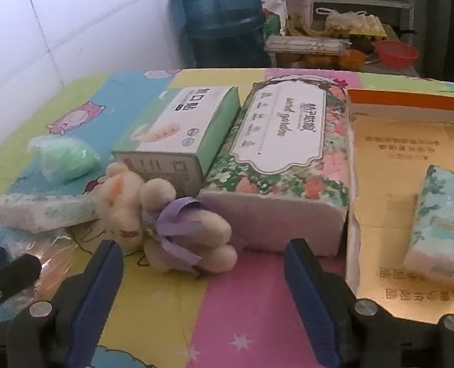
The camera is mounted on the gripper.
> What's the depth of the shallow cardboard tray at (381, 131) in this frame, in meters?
approx. 0.274 meters
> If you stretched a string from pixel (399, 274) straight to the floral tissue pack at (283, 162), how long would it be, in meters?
approx. 0.103 meters
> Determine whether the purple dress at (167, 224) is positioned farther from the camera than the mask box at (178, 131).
no
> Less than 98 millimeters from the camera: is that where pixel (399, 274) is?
no
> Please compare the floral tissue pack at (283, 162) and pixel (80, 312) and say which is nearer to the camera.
pixel (80, 312)
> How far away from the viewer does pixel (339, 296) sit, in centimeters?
approx. 8.3 centimeters
